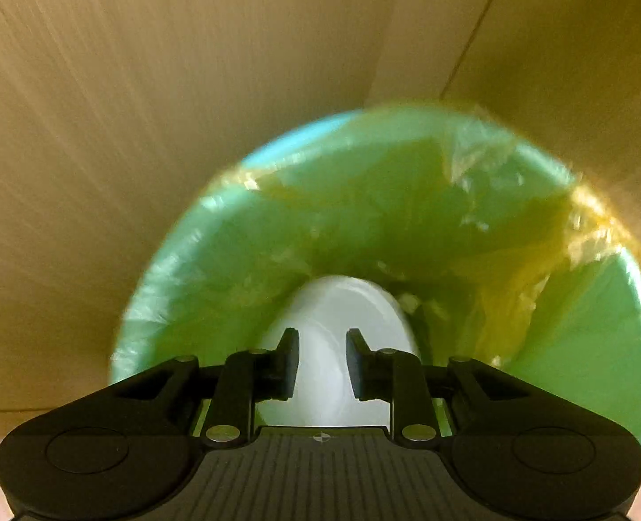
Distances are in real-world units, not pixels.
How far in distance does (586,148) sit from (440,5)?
151 mm

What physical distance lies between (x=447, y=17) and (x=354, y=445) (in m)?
0.25

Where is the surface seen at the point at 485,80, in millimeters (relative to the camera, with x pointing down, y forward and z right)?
(-142, 212, 131)

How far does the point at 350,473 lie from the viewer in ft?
0.16

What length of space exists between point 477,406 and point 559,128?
0.24 meters

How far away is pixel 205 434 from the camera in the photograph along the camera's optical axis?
0.06 meters

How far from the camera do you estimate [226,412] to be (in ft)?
0.23

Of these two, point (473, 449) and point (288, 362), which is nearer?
point (473, 449)

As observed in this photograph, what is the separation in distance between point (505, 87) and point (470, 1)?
73mm

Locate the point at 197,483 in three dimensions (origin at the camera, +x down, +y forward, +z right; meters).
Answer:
(0.039, 0.046, -0.021)

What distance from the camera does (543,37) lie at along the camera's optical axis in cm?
15.0

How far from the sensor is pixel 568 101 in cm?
17.0

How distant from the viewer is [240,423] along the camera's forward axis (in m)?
0.07

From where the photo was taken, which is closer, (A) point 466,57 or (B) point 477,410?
(B) point 477,410

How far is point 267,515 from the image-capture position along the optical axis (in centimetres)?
4.1

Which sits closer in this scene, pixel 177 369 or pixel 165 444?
pixel 165 444

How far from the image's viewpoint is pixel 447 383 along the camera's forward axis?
87 mm
